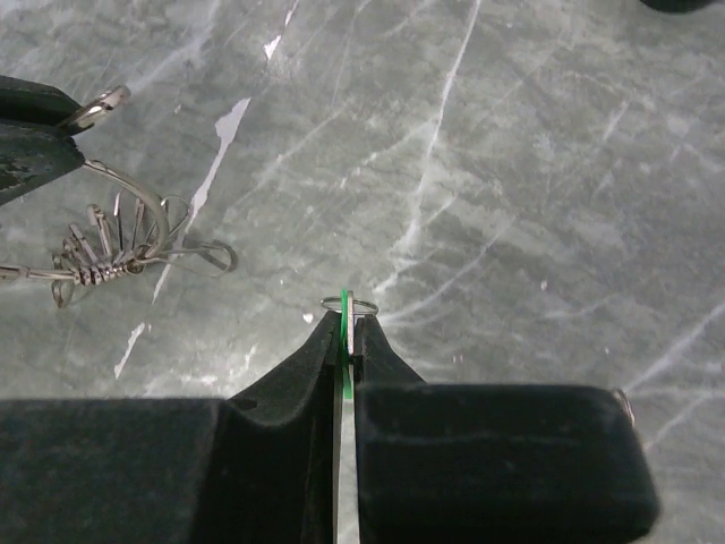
Question: Point (625,168) is how far from the camera? Give it in cm. No need to be exact. Tell me briefly.
Answer: 17 centimeters or so.

Question: Of point (110,222) and point (480,304), is the latter farther from the camera?
Answer: No

Question: Which sits further from the lens, point (610,247) or point (212,185)? Tell me briefly.
Answer: Looks like point (212,185).

Question: depth from camera for point (537,31)
Give it in cm. No need to be exact. Tell me briefly.
Answer: Approximately 17 centimeters.

